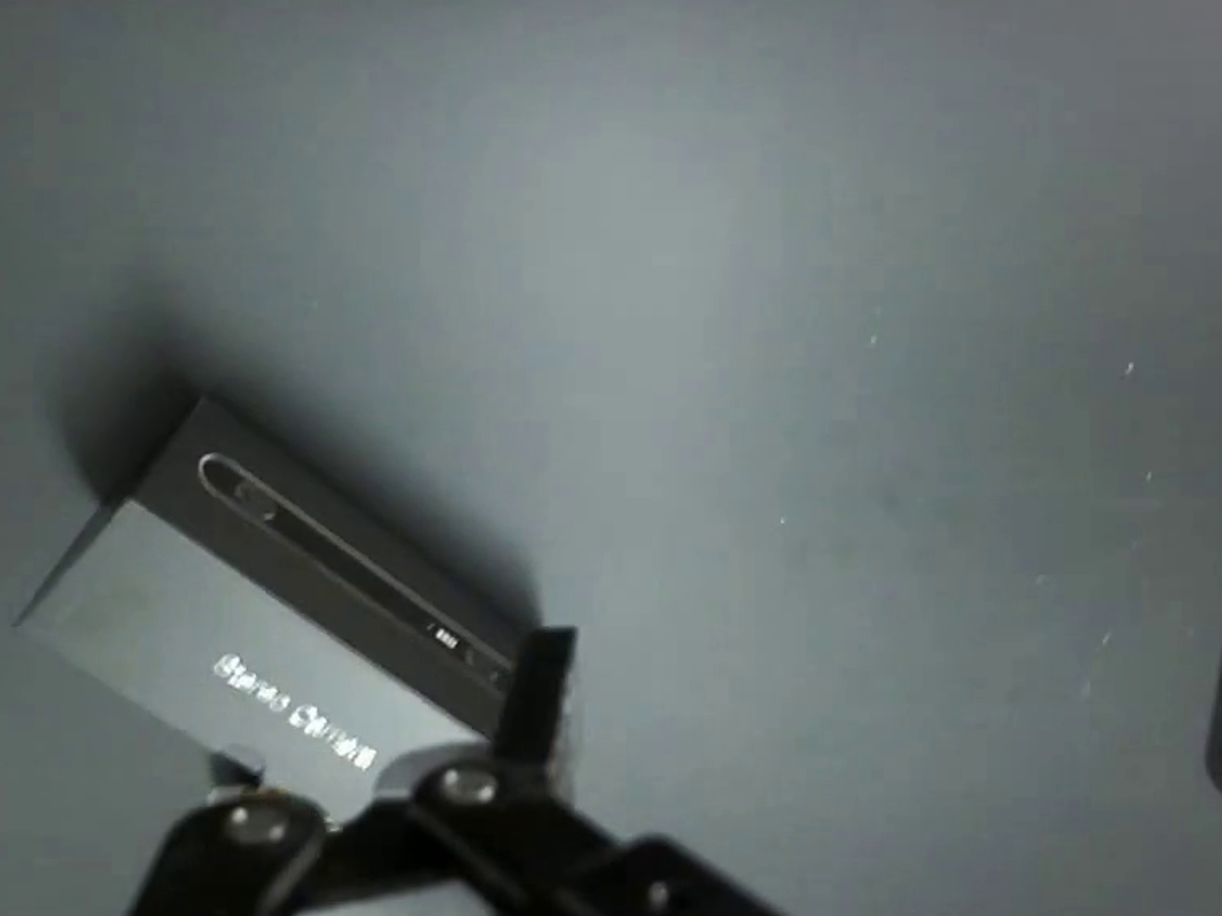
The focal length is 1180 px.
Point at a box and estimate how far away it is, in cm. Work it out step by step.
Position in the image: (242, 641)
Edges: (202, 744), (368, 516)
Apparent span = sqrt((368 - 202)^2 + (744 - 516)^2) = 282 px
Actual span ≈ 11.8 cm
Depth = focal length * actual span / apparent span = 1180 * 11.8 / 282 = 49.4 cm
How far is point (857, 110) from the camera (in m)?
0.475
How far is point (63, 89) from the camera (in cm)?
44.4
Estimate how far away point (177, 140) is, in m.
0.456
